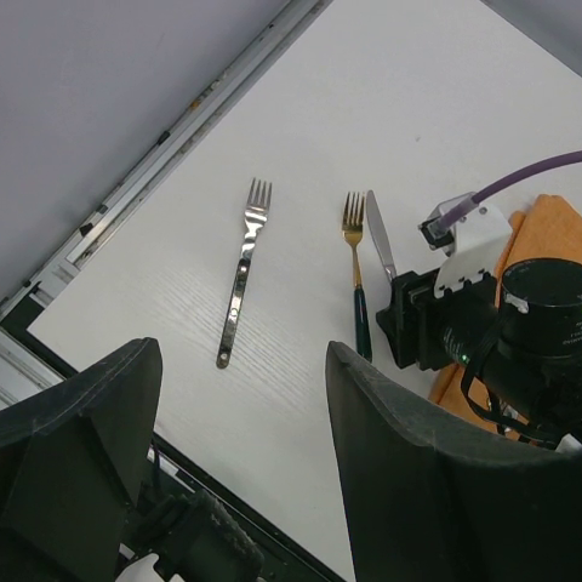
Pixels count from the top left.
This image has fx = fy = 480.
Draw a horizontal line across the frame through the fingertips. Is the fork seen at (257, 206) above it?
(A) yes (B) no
(A)
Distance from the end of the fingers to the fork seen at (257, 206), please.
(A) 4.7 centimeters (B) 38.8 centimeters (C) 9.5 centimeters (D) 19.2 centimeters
(B)
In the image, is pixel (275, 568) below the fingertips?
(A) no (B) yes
(B)
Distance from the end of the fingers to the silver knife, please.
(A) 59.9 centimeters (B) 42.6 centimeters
(B)
